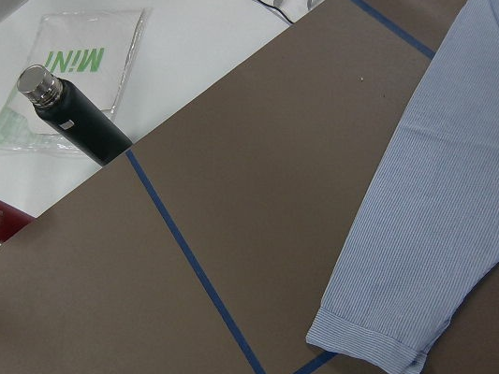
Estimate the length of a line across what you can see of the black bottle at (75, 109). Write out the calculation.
Actual span ≈ 6.6 cm
Edges: (56, 129), (87, 98)
Span in pixels = sqrt((87 - 56)^2 + (129 - 98)^2) = 44 px
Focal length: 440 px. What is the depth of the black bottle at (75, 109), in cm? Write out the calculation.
Distance from the camera = focal length * actual span / span in pixels = 440 * 6.6 / 44 = 66.0 cm
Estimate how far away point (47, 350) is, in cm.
57.7
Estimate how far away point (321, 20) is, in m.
0.636
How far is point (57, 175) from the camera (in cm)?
82.7
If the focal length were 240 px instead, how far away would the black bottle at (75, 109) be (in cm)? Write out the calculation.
Distance from the camera = focal length * actual span / span in pixels = 240 * 6.6 / 44 = 36.0 cm
